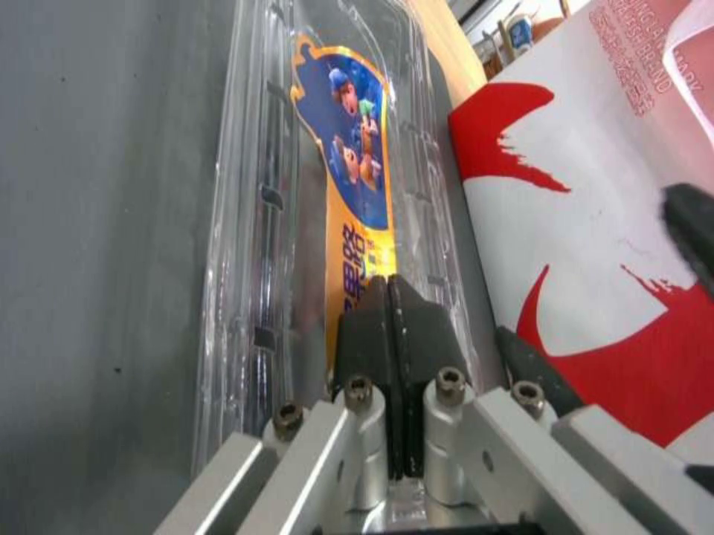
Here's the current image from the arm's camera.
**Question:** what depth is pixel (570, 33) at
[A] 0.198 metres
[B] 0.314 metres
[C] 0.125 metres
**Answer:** B

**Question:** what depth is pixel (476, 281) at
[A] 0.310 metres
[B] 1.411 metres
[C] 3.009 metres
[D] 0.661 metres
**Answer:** A

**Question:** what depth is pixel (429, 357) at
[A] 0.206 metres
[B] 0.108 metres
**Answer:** B

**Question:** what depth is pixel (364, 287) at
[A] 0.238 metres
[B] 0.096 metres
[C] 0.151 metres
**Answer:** C

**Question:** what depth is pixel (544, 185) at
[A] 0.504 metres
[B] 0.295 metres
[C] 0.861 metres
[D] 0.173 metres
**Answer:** B

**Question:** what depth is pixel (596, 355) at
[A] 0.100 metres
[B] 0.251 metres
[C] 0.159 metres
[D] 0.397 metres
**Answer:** B

